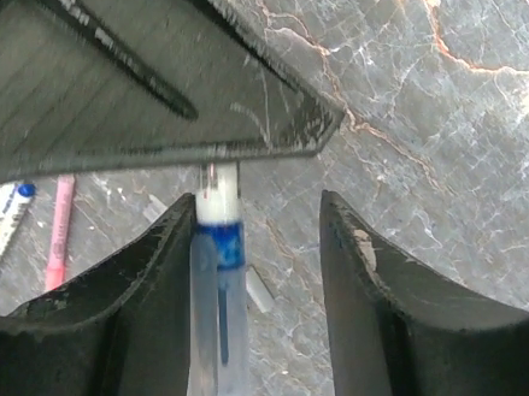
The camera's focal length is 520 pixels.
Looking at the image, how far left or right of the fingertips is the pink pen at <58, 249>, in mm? 157 mm to the left.
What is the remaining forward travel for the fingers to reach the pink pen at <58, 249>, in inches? Approximately 4.2 in.
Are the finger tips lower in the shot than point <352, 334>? No.
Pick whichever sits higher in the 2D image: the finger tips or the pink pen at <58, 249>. The finger tips.
